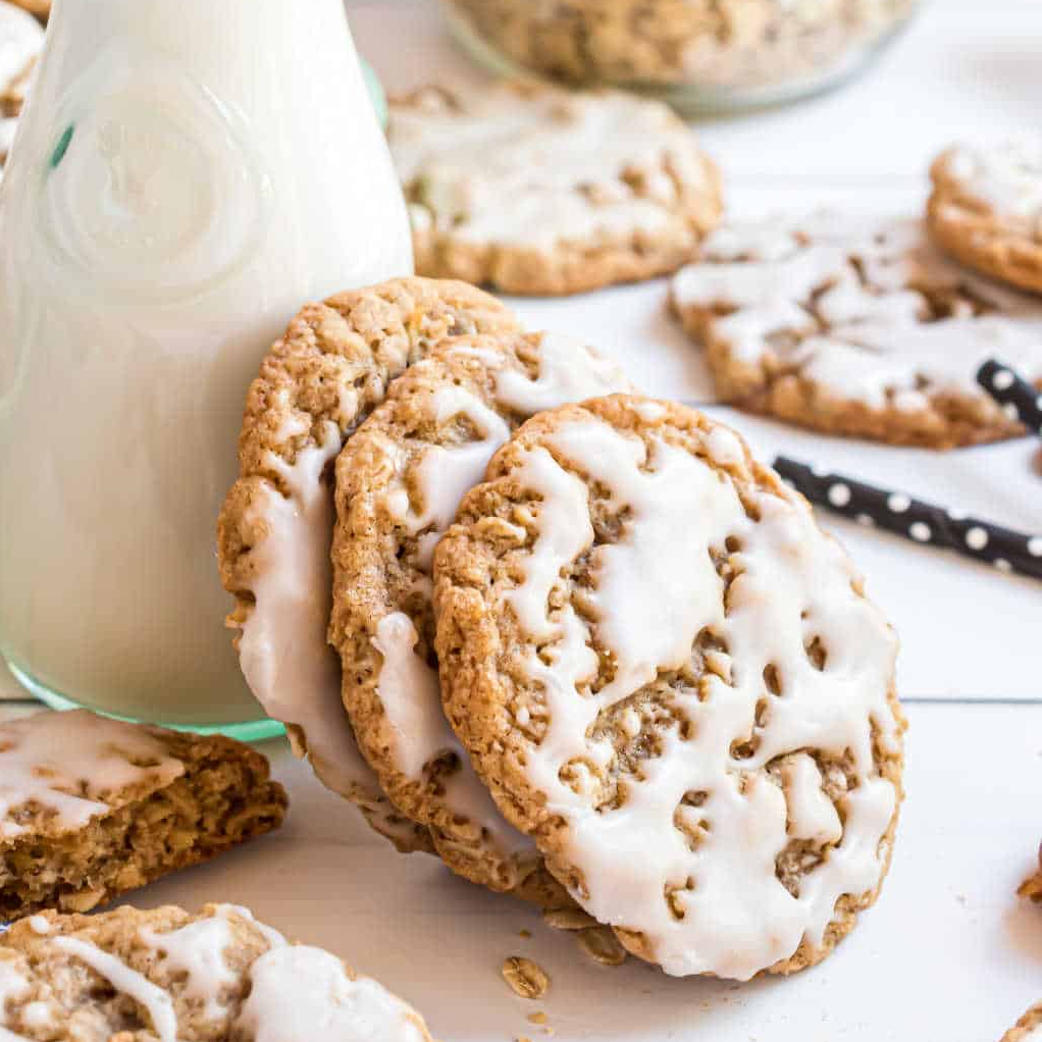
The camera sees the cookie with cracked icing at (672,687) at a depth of 40 cm.
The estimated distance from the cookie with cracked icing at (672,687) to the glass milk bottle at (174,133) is 10 cm.
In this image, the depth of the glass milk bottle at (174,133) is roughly 41 cm.
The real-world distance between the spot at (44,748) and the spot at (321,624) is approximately 4 cm.
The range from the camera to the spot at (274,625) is 39 cm.
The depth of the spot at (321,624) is 40 cm.
